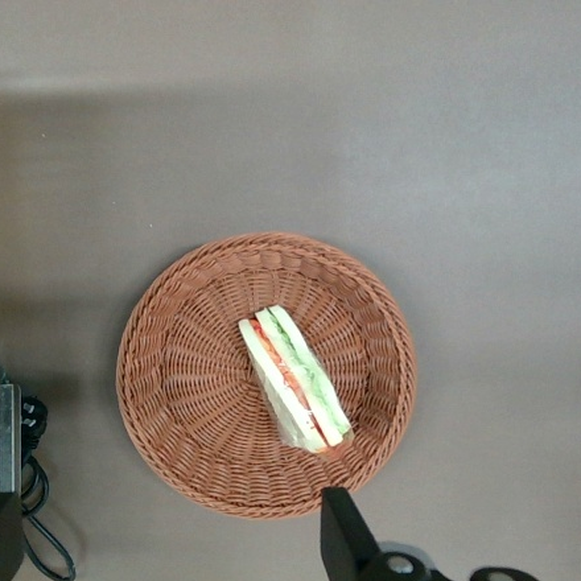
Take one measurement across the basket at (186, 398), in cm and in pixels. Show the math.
Real span ≈ 29.2 cm
Edge pixels: (132, 440), (398, 307)
Apparent span = sqrt((398 - 132)^2 + (440 - 307)^2) = 297 px
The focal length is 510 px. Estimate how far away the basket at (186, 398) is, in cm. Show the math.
Depth = focal length * real span / apparent span = 510 * 29.2 / 297 = 50.1 cm
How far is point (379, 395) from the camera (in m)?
0.527
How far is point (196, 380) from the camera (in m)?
0.545
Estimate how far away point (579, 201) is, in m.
0.517
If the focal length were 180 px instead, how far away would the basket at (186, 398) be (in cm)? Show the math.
Depth = focal length * real span / apparent span = 180 * 29.2 / 297 = 17.7 cm
